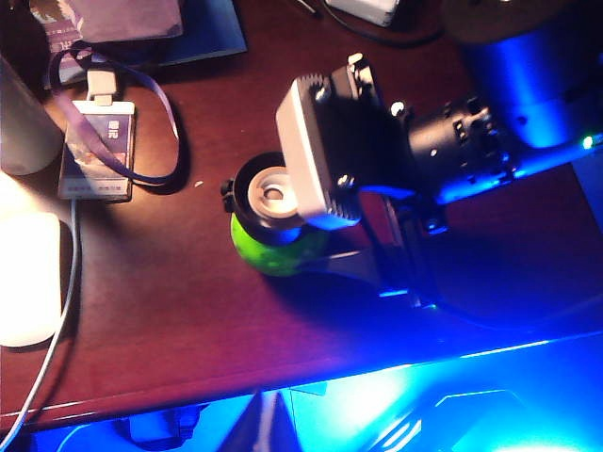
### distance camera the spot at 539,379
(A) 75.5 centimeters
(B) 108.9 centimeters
(B)

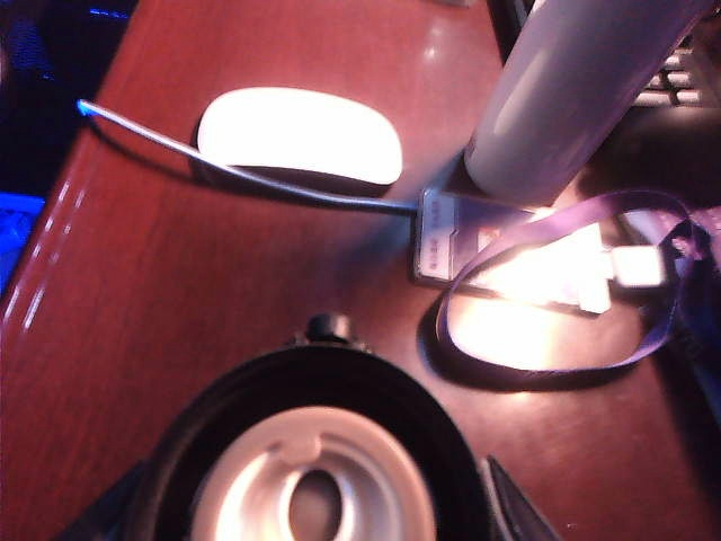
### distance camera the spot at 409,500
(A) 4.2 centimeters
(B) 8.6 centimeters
(B)

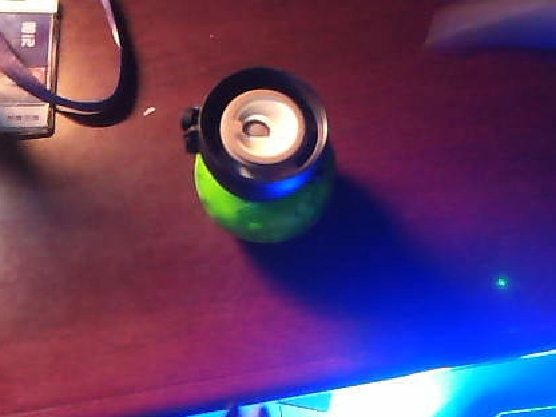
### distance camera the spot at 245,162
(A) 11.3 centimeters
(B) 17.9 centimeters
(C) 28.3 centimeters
(C)

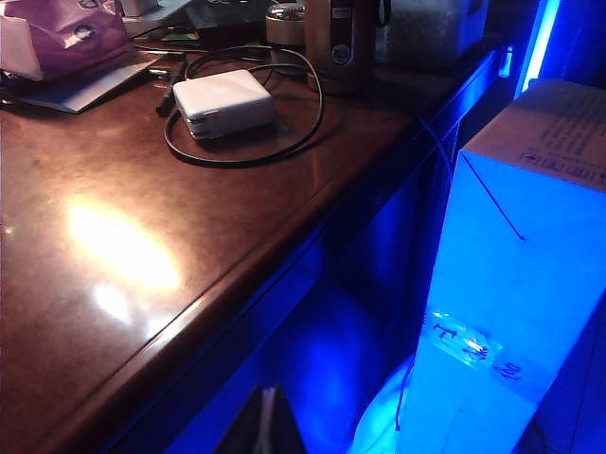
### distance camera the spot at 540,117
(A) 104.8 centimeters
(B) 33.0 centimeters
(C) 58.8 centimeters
(B)

